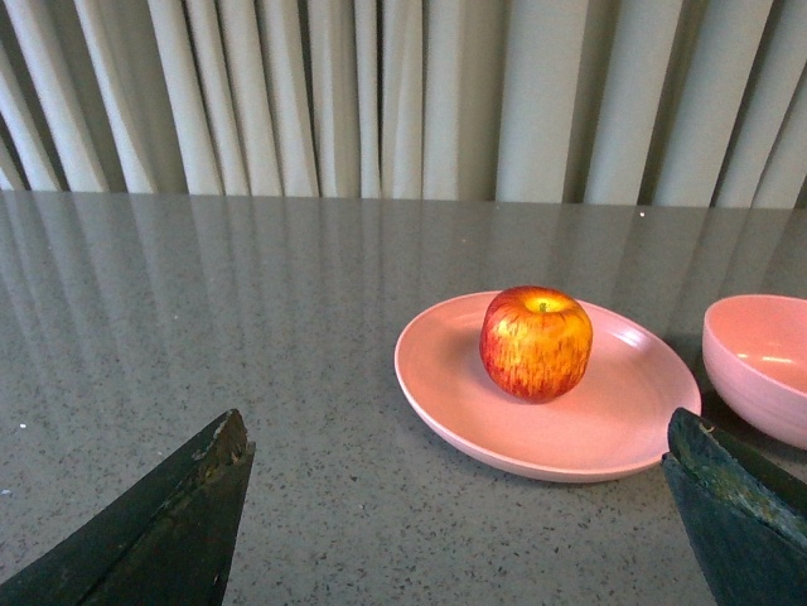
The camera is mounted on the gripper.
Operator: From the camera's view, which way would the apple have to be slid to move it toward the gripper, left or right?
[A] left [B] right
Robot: A
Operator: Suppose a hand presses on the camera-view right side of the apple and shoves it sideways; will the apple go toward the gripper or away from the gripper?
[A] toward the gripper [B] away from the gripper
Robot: A
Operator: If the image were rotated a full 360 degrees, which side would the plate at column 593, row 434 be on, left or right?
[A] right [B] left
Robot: A
